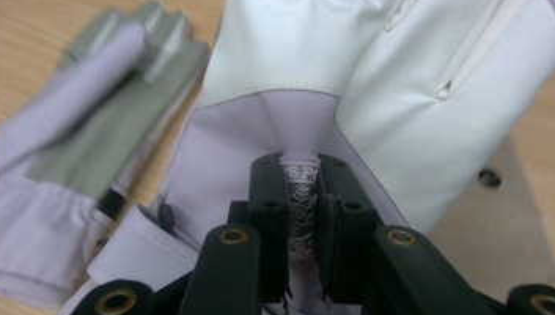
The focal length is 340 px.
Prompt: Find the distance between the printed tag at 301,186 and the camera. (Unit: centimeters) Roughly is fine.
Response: 10 centimeters from the camera.

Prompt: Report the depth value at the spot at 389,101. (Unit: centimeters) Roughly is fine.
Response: Approximately 11 centimeters.

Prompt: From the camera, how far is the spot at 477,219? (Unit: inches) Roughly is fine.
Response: That's 9 inches.

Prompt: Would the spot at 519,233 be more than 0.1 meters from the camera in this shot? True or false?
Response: true

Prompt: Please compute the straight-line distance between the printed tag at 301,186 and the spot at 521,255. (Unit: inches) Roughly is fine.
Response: 7 inches or so.

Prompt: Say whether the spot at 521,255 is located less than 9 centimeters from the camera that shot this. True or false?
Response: false

